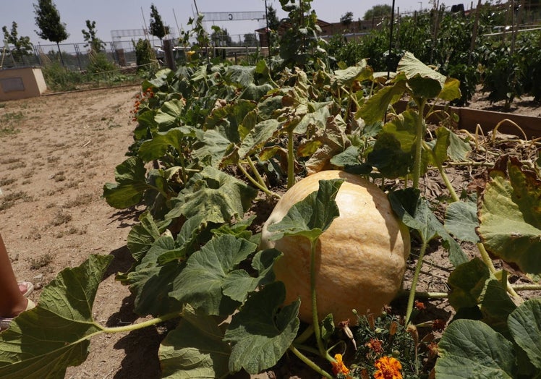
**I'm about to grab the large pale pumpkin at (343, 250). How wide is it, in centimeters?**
50.2 cm.

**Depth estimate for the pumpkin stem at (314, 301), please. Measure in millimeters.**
1556 mm.

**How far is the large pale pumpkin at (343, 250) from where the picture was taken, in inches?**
67.6 in.

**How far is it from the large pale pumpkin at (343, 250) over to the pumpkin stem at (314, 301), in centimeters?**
23.9 cm.

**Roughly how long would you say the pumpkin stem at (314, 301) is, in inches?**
14.2 in.

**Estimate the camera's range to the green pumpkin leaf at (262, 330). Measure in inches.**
59.2 in.

